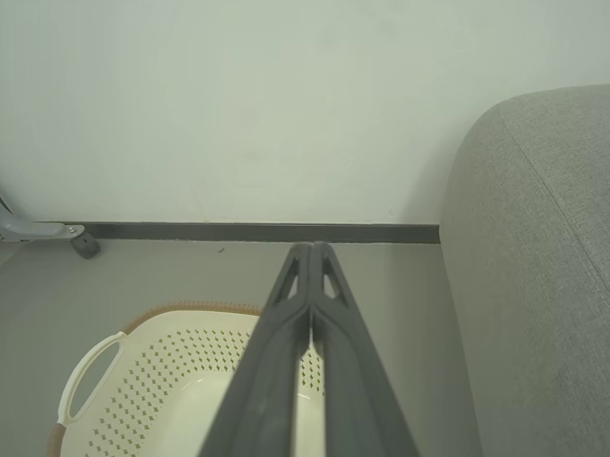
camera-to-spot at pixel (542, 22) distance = 17.2 in
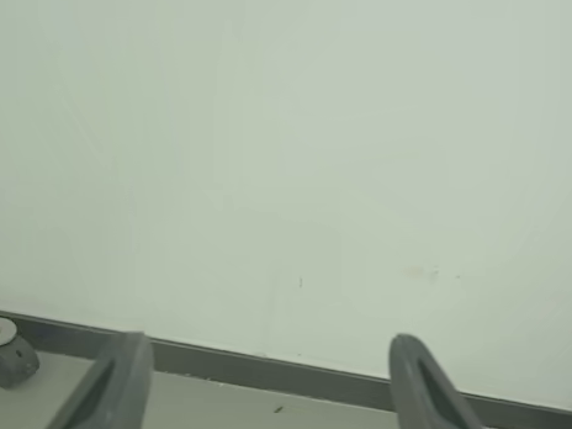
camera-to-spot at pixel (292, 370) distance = 28.6 in
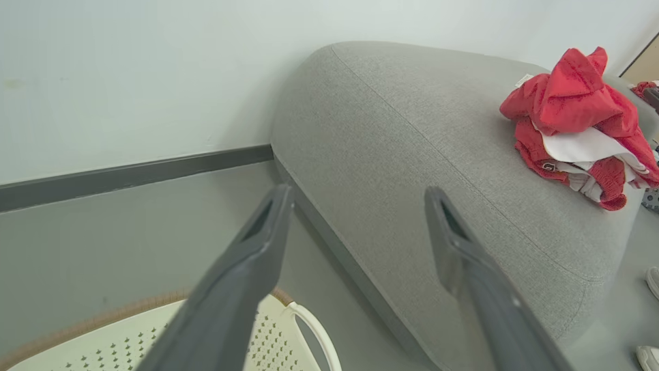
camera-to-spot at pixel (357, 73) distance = 19.3 in
